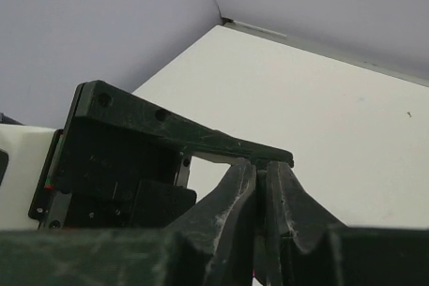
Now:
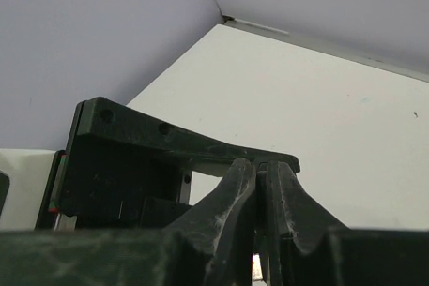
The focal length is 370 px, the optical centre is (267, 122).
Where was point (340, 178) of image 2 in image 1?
[335, 173]
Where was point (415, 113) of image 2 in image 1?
[409, 114]
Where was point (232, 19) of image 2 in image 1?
[231, 21]
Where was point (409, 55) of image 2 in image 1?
[404, 60]
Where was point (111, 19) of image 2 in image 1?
[113, 13]
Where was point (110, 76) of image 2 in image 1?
[108, 70]
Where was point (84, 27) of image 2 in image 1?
[85, 19]
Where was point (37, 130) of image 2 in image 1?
[32, 120]
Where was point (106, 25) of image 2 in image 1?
[108, 19]
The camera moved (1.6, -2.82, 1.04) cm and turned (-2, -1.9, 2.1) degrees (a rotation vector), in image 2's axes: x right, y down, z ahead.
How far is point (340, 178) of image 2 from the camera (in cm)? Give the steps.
Match in image 1: (335, 173)
Lens distortion: small
Without the rotation = (335, 173) rotated by (2, 1.9, -2.1) degrees = (349, 157)
Shift in y = 157 − 178 = -21 px
Pixels from centre = 157 − 122 = 35 px
Depth = (focal length × move down − pixels from centre × move ahead) ÷ shift = (370 × (-2.82) − 35 × 1.04) ÷ (-21) = (-1043.4 − 36.4) ÷ (-21) = -1079.8 ÷ (-21) = 51.4 cm
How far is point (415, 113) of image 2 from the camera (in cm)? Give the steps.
Match in image 1: (409, 114)
Lens distortion: small
Without the rotation = (409, 114) rotated by (2, 1.9, -2.1) degrees = (423, 95)
Shift in y = 95 − 113 = -18 px
Pixels from centre = 95 − 122 = -27 px
Depth = (focal length × move down − pixels from centre × move ahead) ÷ shift = (370 × (-2.82) − (-27) × 1.04) ÷ (-18) = (-1043.4 − (-28.08)) ÷ (-18) = -1015.32 ÷ (-18) = 56.4 cm
